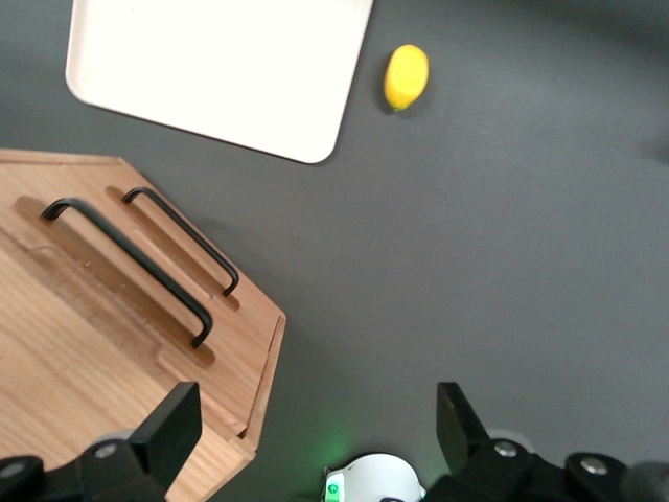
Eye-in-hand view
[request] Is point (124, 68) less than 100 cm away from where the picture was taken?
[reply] Yep
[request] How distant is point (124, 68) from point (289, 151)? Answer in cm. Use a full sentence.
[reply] The distance of point (289, 151) from point (124, 68) is about 25.4 cm.
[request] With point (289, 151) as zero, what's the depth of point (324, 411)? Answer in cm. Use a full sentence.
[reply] In this image, point (324, 411) is behind point (289, 151) by roughly 10.2 cm.
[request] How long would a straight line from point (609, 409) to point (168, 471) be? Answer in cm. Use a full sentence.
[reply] distance from point (609, 409) to point (168, 471) is roughly 83.2 cm
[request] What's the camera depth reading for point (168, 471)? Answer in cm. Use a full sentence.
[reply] From the viewpoint of this photo, point (168, 471) is 11.7 cm away.
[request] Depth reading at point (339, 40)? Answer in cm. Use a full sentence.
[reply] The distance between the camera and point (339, 40) comes out to 56.3 cm.
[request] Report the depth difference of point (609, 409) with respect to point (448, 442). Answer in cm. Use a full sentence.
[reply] The additional distance from the camera to point (609, 409), beyond point (448, 442), is 59.4 cm.
